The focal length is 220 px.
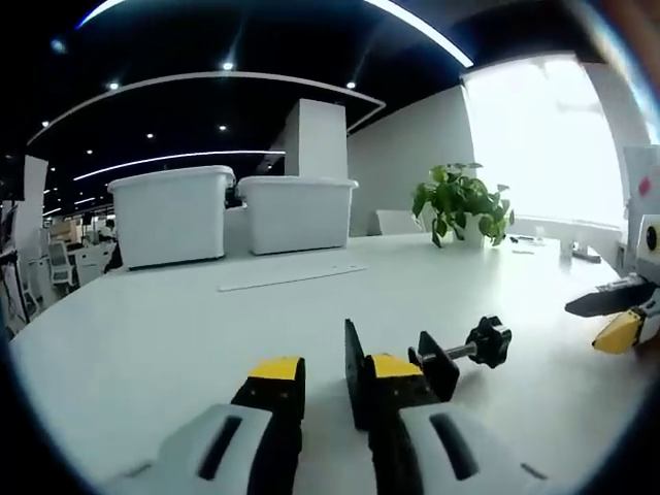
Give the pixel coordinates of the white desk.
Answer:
(155,340)

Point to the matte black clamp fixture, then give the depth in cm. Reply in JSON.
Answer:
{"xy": [425, 358], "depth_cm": 10.6}

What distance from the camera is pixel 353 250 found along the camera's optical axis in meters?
0.74

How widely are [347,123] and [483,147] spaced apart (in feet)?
9.01

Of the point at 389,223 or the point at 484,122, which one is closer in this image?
the point at 389,223

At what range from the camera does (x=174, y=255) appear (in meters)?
0.52

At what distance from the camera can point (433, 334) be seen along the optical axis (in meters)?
0.18

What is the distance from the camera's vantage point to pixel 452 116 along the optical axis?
6.817ft

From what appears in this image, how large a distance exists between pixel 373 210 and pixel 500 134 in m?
2.50

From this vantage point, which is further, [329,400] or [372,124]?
[372,124]

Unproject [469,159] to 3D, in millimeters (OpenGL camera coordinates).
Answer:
(1526, 1054, -2002)

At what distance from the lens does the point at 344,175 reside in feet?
9.88

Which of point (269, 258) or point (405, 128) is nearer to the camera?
point (269, 258)

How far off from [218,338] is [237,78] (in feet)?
10.75

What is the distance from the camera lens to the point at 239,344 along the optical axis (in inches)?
6.83

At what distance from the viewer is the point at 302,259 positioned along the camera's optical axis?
59.0cm

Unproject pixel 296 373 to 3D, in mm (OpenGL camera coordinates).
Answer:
(-17, -53, -82)

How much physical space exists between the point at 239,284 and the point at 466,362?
0.36 m

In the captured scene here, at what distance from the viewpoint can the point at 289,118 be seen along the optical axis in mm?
2996

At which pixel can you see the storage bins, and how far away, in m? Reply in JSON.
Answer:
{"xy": [294, 217], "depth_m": 0.684}
